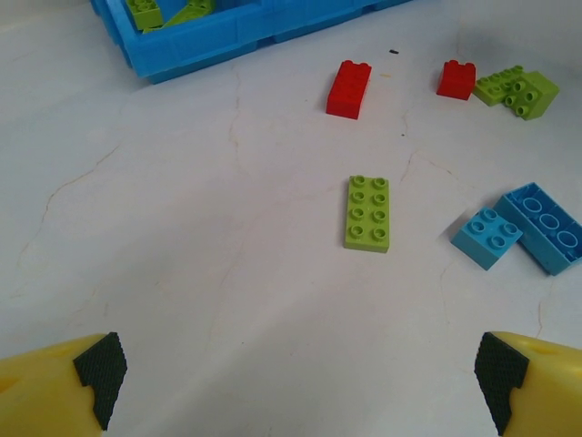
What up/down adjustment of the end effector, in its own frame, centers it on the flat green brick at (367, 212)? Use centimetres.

Down by 4.1cm.

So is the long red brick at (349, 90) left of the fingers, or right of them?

Right.

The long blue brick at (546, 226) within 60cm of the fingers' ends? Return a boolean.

True

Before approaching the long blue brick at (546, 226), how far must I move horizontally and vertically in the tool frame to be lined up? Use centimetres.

Right by 17.5cm / down by 4.0cm.

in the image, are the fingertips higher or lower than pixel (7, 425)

Higher.

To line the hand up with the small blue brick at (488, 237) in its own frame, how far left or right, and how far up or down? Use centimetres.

Right by 13.4cm / down by 4.7cm.

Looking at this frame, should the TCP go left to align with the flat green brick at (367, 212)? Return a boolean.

False

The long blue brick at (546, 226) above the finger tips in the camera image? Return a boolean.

True.

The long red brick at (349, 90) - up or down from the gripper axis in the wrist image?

Up.

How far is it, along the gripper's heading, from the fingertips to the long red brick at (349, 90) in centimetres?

~28.9cm.

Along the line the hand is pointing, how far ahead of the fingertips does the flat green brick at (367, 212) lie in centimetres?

~17.6cm.

